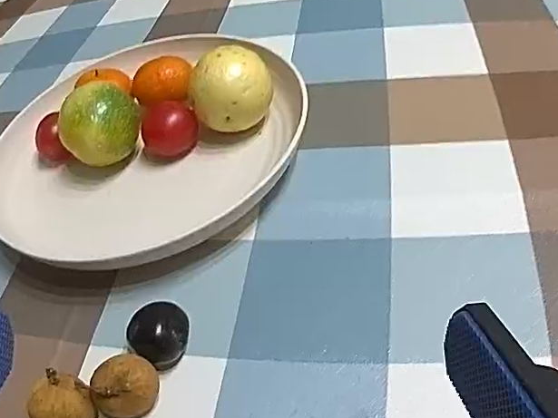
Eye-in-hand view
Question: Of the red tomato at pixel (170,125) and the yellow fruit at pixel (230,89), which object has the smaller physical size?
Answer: The red tomato.

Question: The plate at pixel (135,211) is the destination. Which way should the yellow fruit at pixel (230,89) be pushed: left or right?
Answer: Left.

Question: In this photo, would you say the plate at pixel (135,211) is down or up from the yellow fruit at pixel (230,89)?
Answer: Down.

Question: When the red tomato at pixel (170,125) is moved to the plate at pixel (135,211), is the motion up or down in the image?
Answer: Down.

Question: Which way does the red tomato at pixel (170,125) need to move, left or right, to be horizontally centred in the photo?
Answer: Right.

